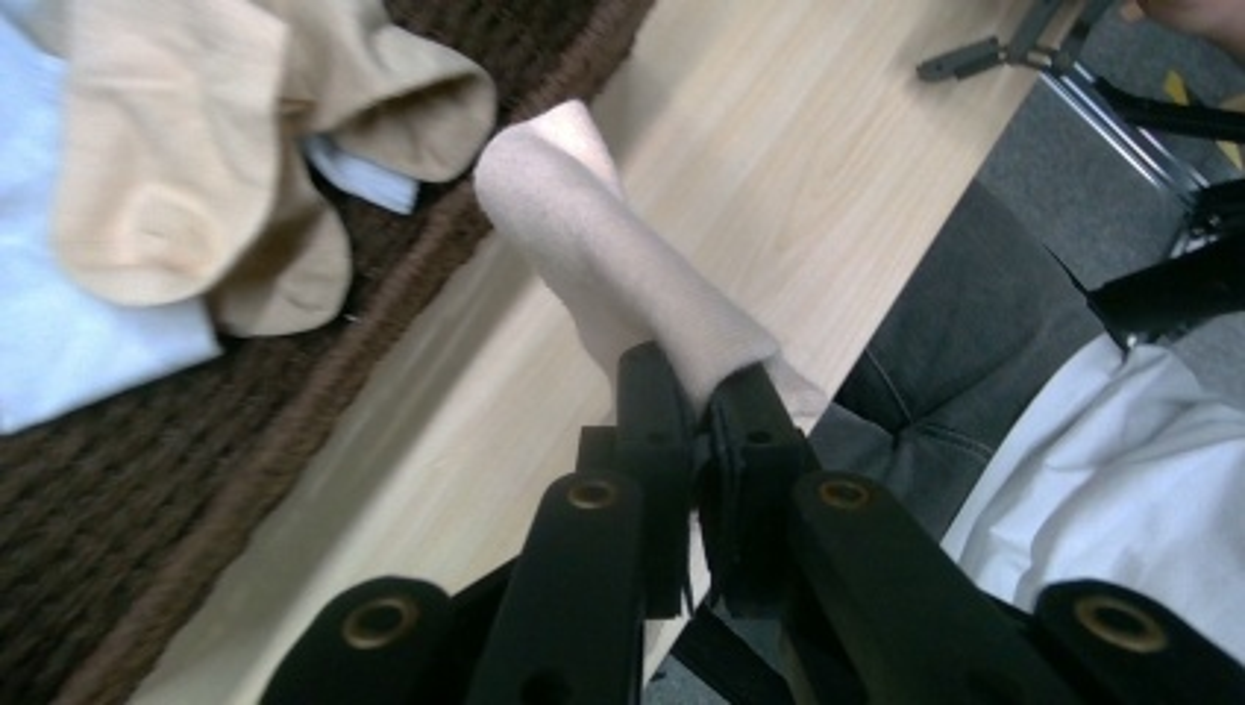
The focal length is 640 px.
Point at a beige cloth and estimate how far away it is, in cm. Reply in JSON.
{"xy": [195, 215], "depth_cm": 24.2}
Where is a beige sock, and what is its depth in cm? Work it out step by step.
Position in the image: (165, 189)
Endpoints: (66, 146), (278, 157)
Apparent size = √((278 - 66)² + (157 - 146)²) = 212 px
Real size ≈ 7.6 cm
Depth = focal length · real size / apparent size = 640 · 7.6 / 212 = 22.9 cm
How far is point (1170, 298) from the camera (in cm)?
56.4
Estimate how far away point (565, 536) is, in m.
0.065
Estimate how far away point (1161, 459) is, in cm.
38.3
